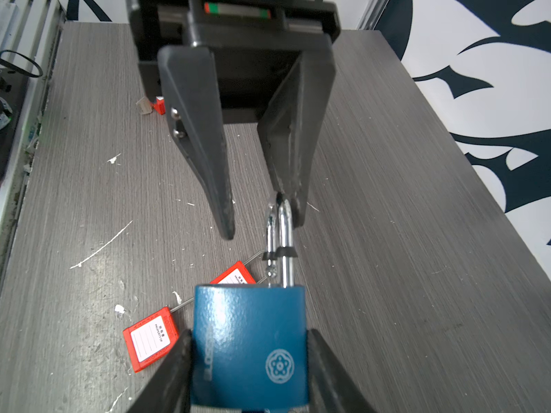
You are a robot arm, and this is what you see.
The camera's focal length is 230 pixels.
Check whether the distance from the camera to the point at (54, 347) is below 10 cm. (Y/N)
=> N.
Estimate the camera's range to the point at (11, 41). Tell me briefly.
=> About 34.8 cm from the camera.
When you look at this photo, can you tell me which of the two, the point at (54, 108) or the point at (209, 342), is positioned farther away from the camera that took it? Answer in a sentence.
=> My answer is the point at (54, 108).
